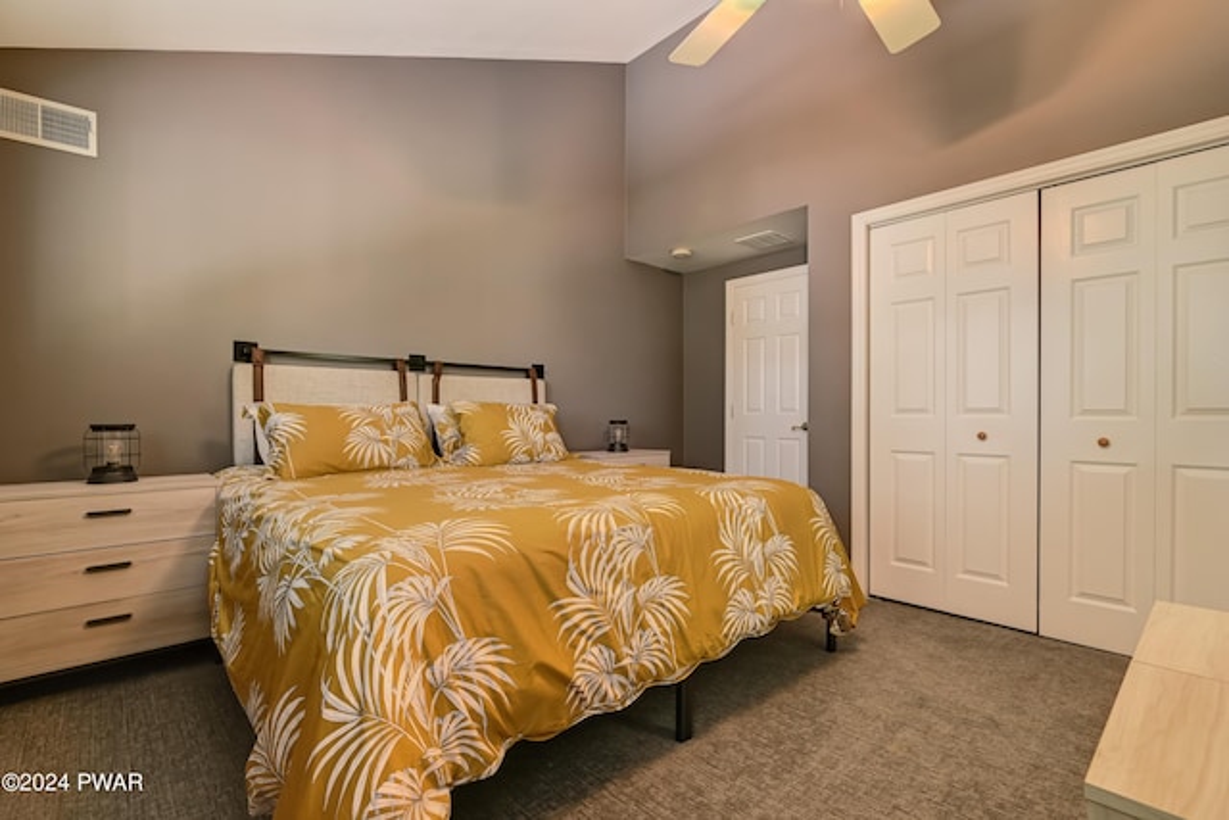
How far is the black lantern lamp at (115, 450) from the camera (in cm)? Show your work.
Edges: (111, 423), (111, 483)
Real size: about 26.0 cm
Apparent size = 483 - 423 = 60 px
Focal length: about 580 px
Distance = focal length * real size / apparent size = 580 * 26.0 / 60 = 251.3 cm
